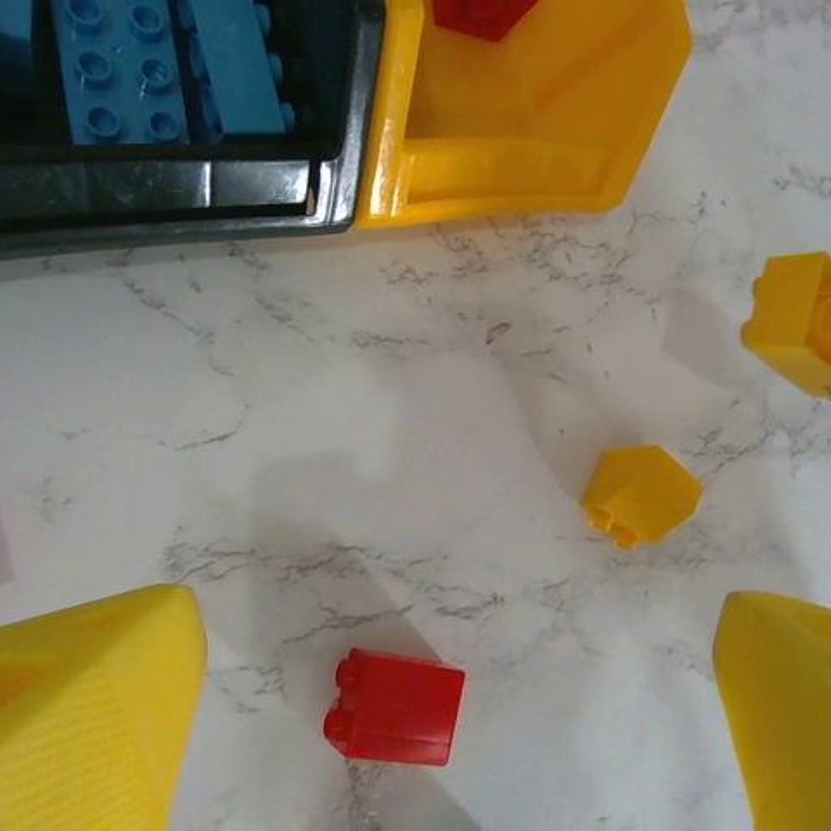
In the image, the loose red lego at (399, 707) is, relative to the yellow lego at (814, 322), on the left.
Along the image's vertical axis, the yellow lego at (814, 322) is displaced from the loose red lego at (399, 707) in this direction: up.
